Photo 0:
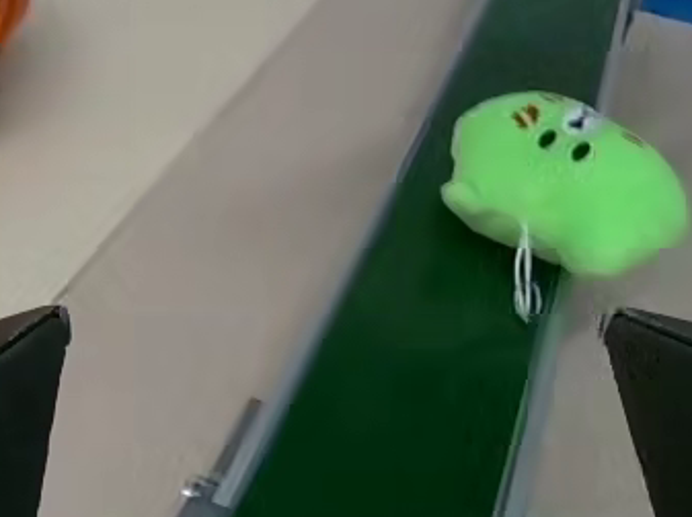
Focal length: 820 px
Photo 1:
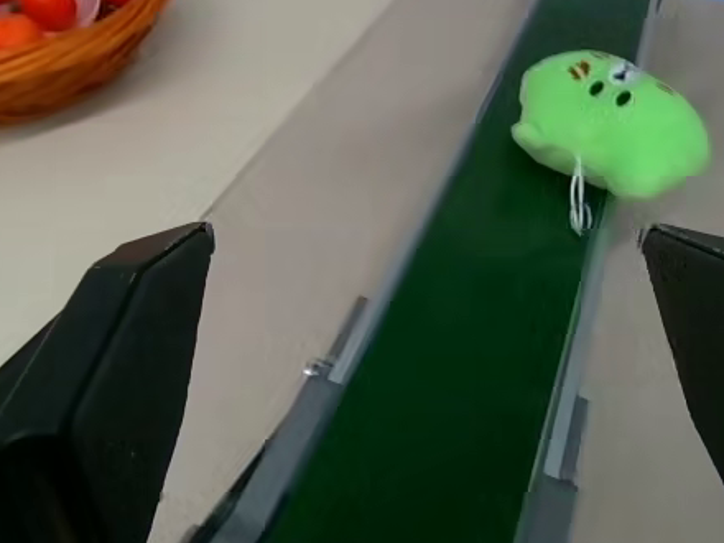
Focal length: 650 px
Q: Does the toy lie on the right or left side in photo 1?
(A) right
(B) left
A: A
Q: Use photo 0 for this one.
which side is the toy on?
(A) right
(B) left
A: A
